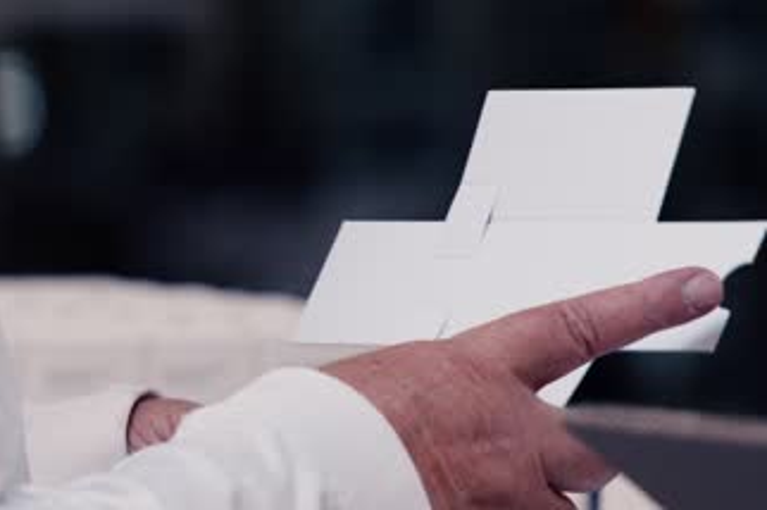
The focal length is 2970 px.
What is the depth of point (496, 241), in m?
1.19
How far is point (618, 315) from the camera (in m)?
1.12
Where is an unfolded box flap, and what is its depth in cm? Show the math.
Position in the image: (580, 153)
Edges: (468, 163), (680, 141)
Apparent size = sqrt((680 - 468)**2 + (163 - 141)**2) = 213 px
True size ~ 8.5 cm
Distance = focal length * true size / apparent size = 2970 * 8.5 / 213 = 118.5 cm
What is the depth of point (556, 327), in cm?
113.5
